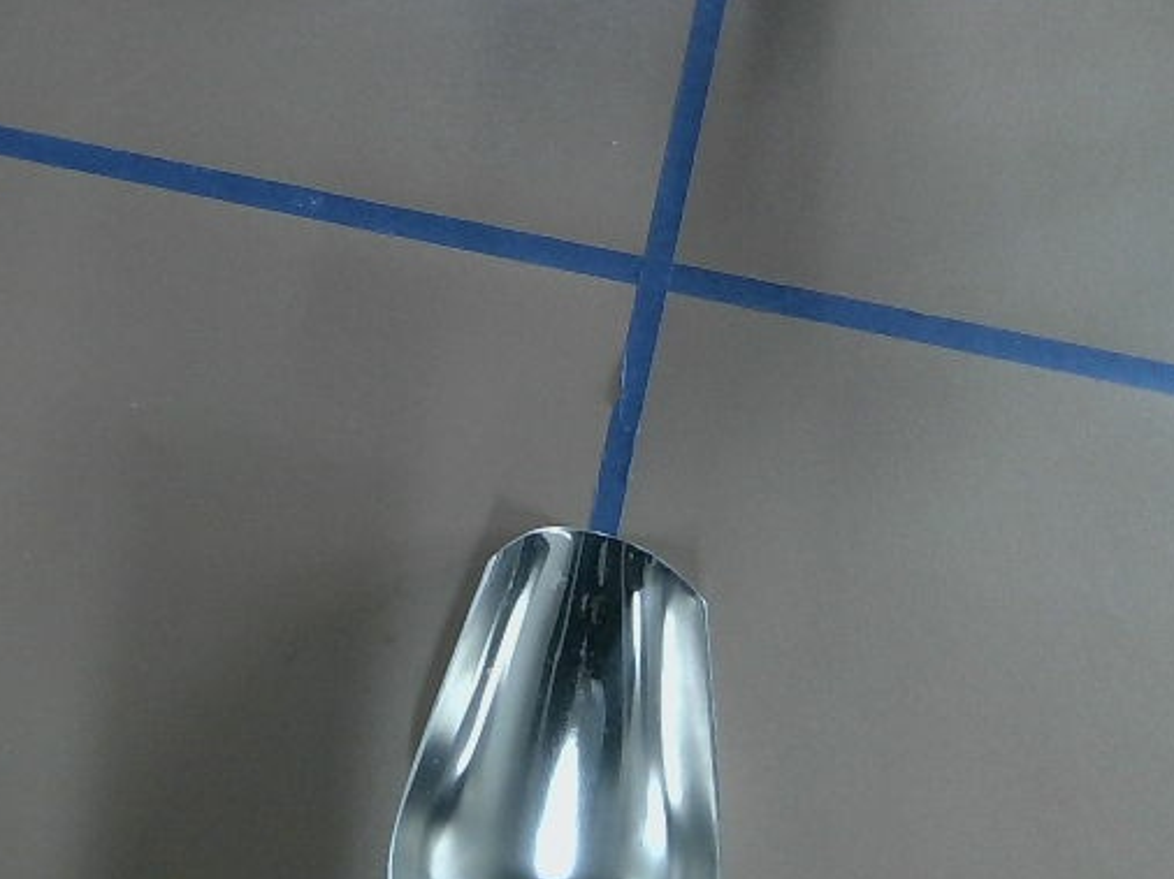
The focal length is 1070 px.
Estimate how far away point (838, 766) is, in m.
0.349
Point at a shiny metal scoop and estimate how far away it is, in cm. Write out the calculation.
Pixel: (562, 810)
Edges: (425, 734), (711, 734)
Size in pixels = 711 − 425 = 286 px
Physical size ≈ 8.9 cm
Depth = focal length × physical size ÷ size in pixels = 1070 × 8.9 ÷ 286 = 33.3 cm
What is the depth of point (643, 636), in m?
0.335
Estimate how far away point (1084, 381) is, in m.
0.356
